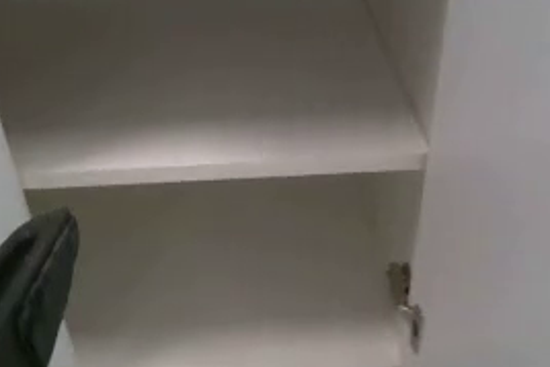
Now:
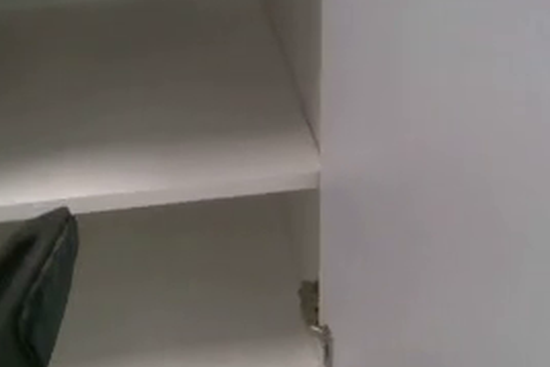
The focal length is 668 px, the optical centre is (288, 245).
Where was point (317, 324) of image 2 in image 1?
[406, 304]
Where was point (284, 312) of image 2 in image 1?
[370, 292]
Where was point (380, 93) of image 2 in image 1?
[509, 75]
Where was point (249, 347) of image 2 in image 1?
[331, 326]
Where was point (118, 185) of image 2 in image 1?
[234, 156]
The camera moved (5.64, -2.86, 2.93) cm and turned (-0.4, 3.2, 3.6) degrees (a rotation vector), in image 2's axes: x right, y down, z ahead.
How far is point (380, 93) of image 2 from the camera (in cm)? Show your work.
In image 1: (509, 75)
Lens distortion: small
Without the rotation = (509, 75) rotated by (0.4, -3.2, -3.6) degrees = (458, 61)
Shift in x = 458 - 380 = 78 px
Pixels from centre = 458 - 288 = 170 px
Depth = (focal length * move right - pixels from centre * move ahead) / shift = (668 * 5.64 - 170 * 2.93) / 78 = (3767.52 - 498.1) / 78 = 3269.42 / 78 = 41.9 cm
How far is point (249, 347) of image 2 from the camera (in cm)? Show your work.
In image 1: (331, 326)
Lens distortion: small
Without the rotation = (331, 326) rotated by (0.4, -3.2, -3.6) degrees = (298, 319)
Shift in x = 298 - 249 = 49 px
Pixels from centre = 298 - 288 = 10 px
Depth = (focal length * move right - pixels from centre * move ahead) / shift = (668 * 5.64 - 10 * 2.93) / 49 = (3767.52 - 29.3) / 49 = 3738.22 / 49 = 76.3 cm
